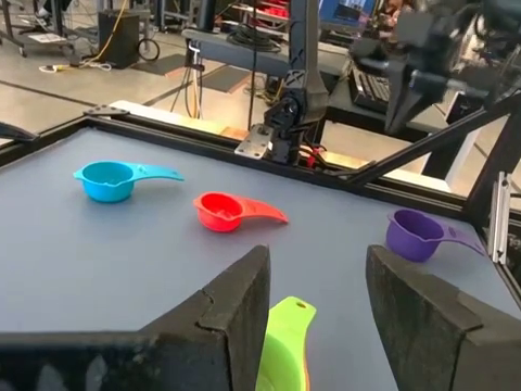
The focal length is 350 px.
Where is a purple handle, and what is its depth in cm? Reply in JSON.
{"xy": [452, 237], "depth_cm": 47.5}
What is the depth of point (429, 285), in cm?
7.7
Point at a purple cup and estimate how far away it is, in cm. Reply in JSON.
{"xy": [413, 235], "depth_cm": 46.5}
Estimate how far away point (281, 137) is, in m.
0.608
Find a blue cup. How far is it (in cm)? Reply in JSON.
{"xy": [109, 178], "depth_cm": 47.1}
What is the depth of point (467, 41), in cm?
39.4
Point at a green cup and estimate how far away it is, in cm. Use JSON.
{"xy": [282, 373], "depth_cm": 26.1}
